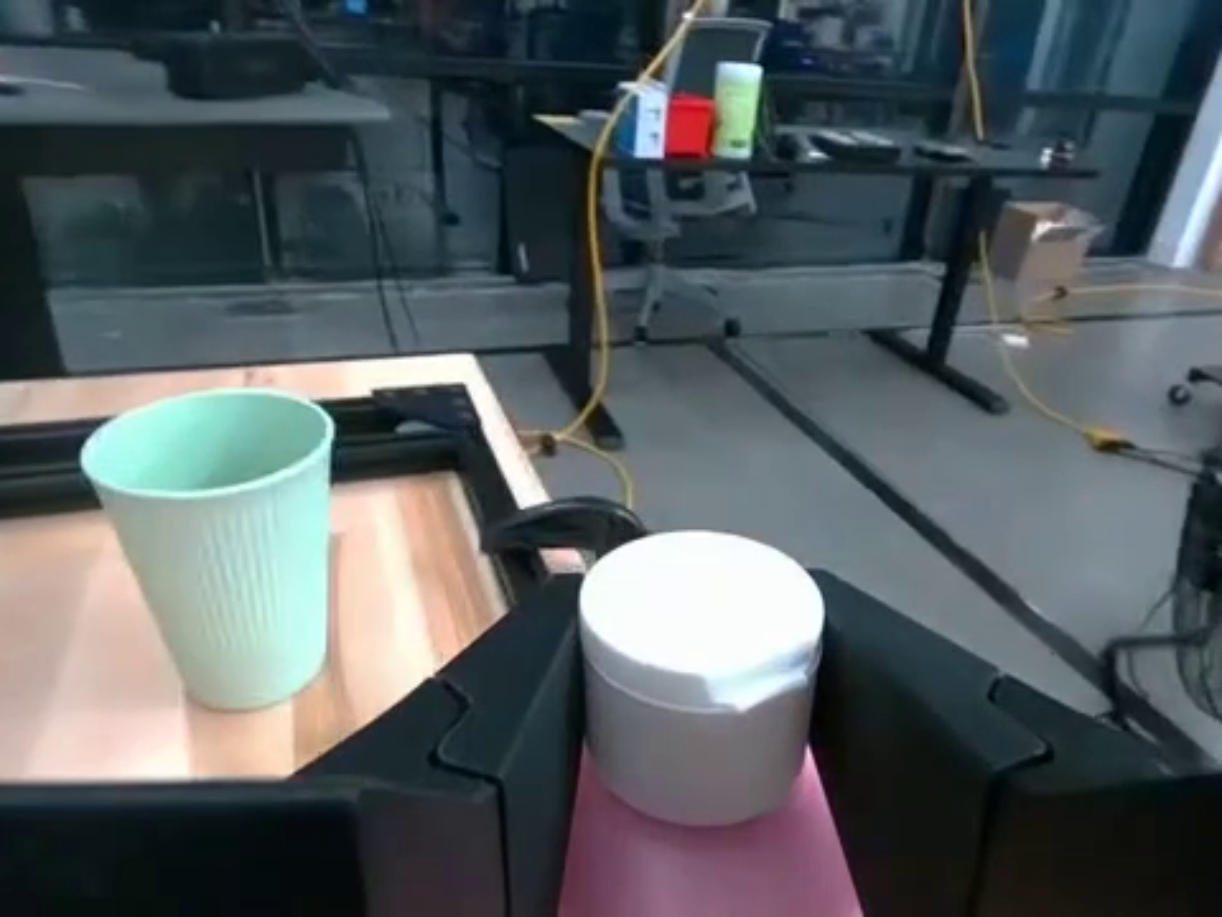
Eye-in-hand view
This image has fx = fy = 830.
### Measuring distance in pixels from the image's bottom edge, which of the white cap at (698,602) or the green cup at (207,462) is closer?
The white cap.

### If the robot turns its camera a little to the left, does the green cup move toward the middle of the view?
Yes.

### If the robot finishes with the pink bottle at (653,867) and moves on to the green cup, is its sideways motion in the image to the right or left?
Left.

### Suppose the length of the white cap at (698,602) minus the length of the green cup came out below zero. Must something have gone wrong?
No.

### Which would take fewer copies to span the length of a table: the white cap at (698,602) or the green cup?
The green cup.

### With equal real widths, which would appear narrower in the image: the pink bottle at (653,867) or the green cup?
The green cup.

